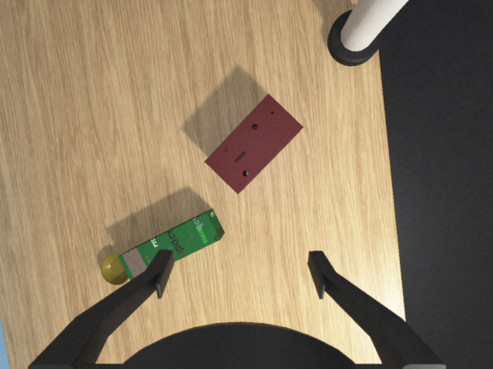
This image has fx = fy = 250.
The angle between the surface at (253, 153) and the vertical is 90 degrees.
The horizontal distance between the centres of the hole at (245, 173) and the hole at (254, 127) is 7.7 cm.
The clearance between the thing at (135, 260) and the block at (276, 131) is 6.5 cm.
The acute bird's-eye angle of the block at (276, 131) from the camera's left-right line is 46 degrees.
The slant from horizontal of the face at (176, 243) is 0 degrees.
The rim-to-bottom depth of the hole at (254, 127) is 1.8 cm.
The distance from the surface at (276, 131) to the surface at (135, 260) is 34.0 cm.
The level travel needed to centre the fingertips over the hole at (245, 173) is 4.8 cm.
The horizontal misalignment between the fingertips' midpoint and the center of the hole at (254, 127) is 11.9 cm.
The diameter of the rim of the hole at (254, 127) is 1.0 cm.
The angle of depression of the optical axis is 84 degrees.
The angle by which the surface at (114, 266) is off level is 2 degrees.
